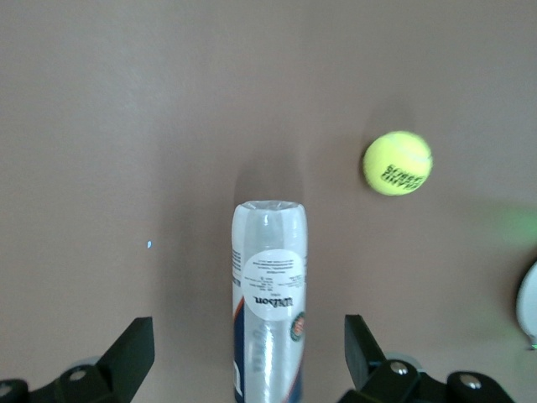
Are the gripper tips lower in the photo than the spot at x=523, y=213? Yes.
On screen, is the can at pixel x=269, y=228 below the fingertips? No.
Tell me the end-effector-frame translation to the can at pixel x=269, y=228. Right 11 mm, up 21 mm, forward 133 mm.
